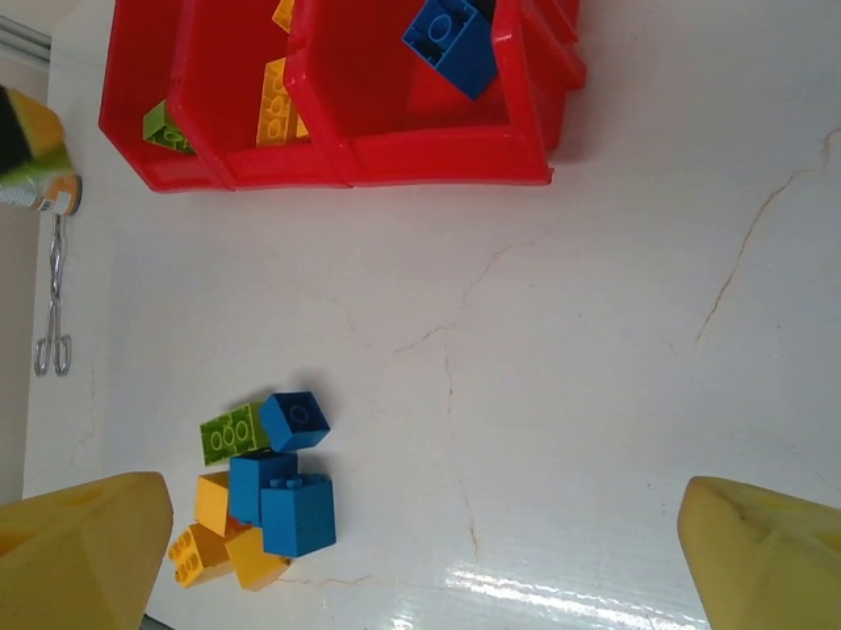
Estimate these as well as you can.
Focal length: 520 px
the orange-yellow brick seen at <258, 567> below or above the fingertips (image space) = below
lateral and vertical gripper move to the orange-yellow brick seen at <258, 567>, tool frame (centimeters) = left: 11, down: 22
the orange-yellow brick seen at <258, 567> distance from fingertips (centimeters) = 29
